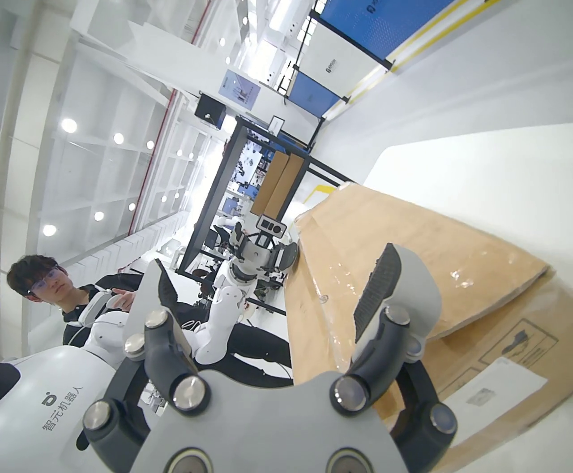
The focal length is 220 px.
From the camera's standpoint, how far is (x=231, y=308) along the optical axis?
1.860ft

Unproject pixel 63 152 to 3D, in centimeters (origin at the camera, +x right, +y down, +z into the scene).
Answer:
(-328.0, -130.6, 308.5)

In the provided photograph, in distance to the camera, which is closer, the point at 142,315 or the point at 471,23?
the point at 142,315

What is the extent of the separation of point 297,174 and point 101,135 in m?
4.388

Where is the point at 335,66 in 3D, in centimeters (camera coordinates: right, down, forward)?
(74.0, -232.5, 281.1)

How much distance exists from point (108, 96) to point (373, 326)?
5031 mm

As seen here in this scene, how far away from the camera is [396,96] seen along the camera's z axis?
6.474 feet

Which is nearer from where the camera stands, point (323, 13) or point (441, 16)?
point (441, 16)

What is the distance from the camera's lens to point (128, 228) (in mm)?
4991

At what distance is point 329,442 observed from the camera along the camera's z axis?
51 millimetres

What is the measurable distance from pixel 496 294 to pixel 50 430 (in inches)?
21.62

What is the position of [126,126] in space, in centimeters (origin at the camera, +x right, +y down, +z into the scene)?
(-293.5, -212.0, 396.9)

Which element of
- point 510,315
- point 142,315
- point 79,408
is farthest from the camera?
point 79,408

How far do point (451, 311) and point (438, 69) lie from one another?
222.4 cm

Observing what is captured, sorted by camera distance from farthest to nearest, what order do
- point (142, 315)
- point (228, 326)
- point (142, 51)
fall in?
1. point (142, 51)
2. point (228, 326)
3. point (142, 315)

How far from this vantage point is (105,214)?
14.231ft

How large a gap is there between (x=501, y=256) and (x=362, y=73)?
11.584 ft

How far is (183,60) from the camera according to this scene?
3.239m

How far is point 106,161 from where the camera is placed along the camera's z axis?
386.2 centimetres

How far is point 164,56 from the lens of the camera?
3176mm

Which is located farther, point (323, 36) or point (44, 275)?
point (323, 36)

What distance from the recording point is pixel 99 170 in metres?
3.782

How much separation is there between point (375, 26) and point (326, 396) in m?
3.047
